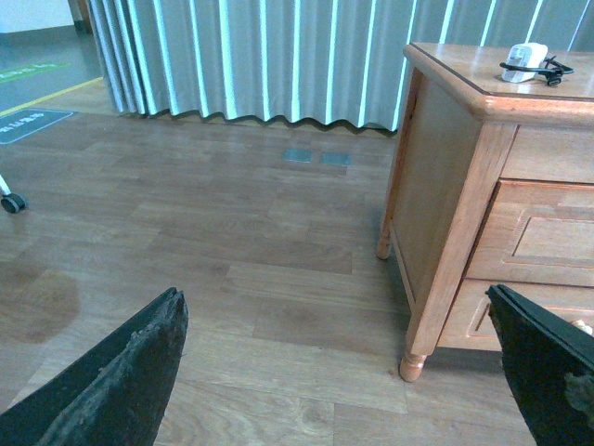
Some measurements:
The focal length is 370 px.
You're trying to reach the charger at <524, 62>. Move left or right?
right
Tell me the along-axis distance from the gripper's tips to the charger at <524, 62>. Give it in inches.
14.5 inches
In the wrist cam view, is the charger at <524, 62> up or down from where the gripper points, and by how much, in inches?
0.9 inches up
